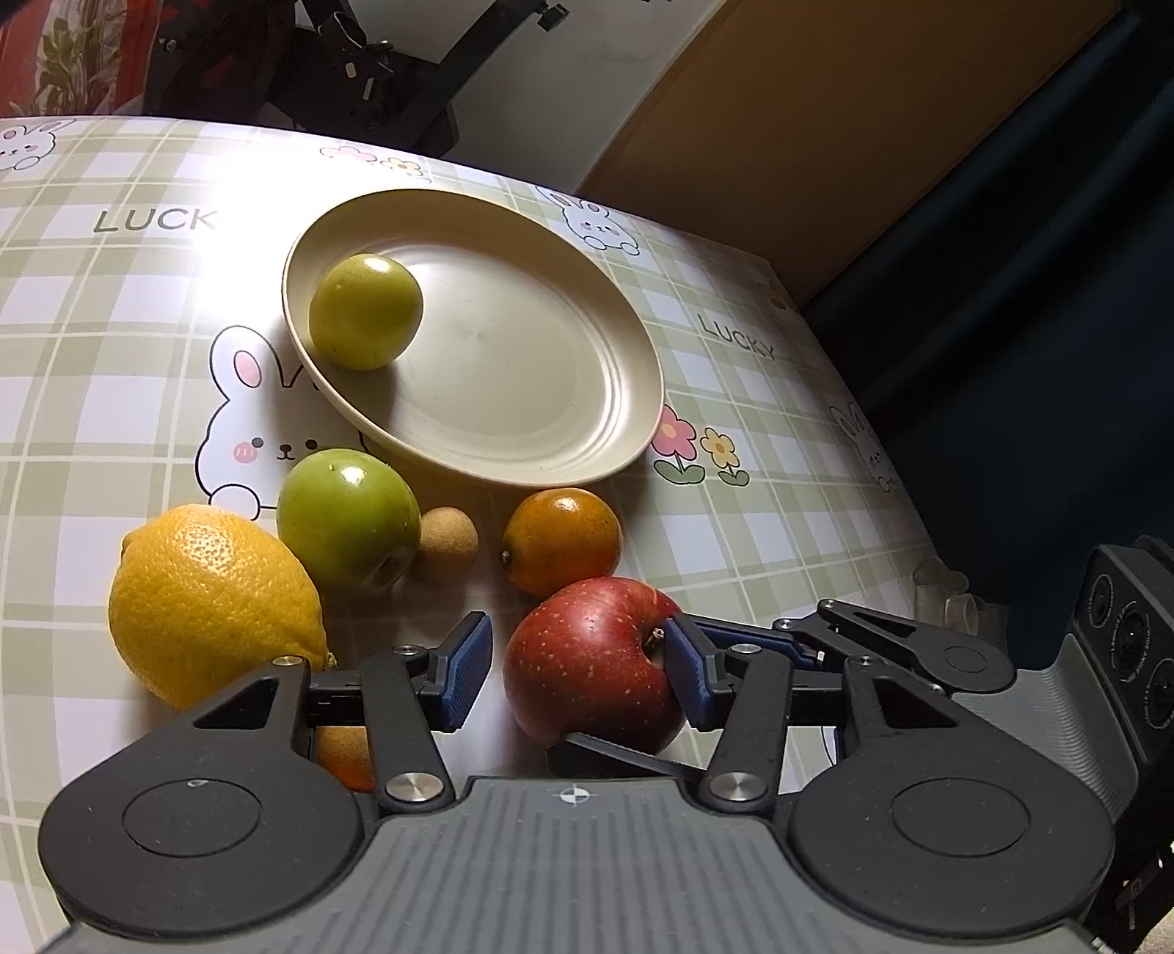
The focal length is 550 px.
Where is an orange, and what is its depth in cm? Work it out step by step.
Location: (562, 541)
Endpoints: (503, 560), (616, 517)
Apparent span = sqrt((616 - 503)^2 + (560 - 517)^2) = 121 px
Physical span: about 4.4 cm
Depth = focal length * physical span / apparent span = 550 * 4.4 / 121 = 20.0 cm
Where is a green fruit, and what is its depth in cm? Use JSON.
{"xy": [345, 518], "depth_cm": 14.6}
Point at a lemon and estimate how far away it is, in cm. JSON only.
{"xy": [213, 602], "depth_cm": 10.5}
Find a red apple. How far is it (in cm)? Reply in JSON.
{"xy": [595, 672], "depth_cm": 14.1}
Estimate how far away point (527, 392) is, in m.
0.262
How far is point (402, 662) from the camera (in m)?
0.102
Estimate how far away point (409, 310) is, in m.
0.198
